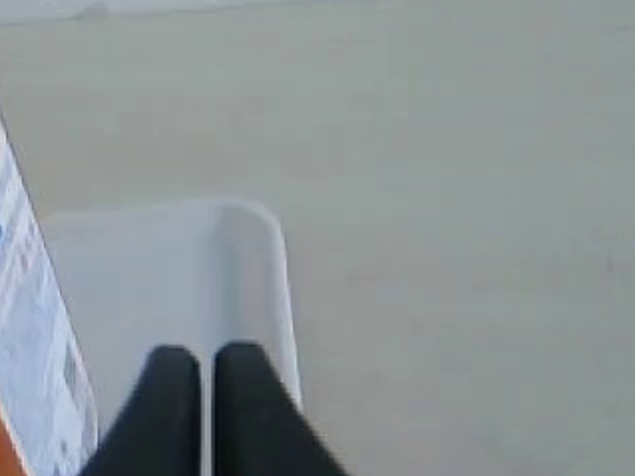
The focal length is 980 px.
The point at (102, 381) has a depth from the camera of 36.6 centimetres.
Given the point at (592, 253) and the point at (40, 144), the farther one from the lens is the point at (40, 144).
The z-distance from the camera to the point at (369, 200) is 44.1 centimetres.
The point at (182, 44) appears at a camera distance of 56.6 centimetres.
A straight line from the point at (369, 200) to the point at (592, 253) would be 9.5 centimetres long.
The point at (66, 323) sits 31.0 centimetres from the camera.
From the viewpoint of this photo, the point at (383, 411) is 35.1 centimetres away.
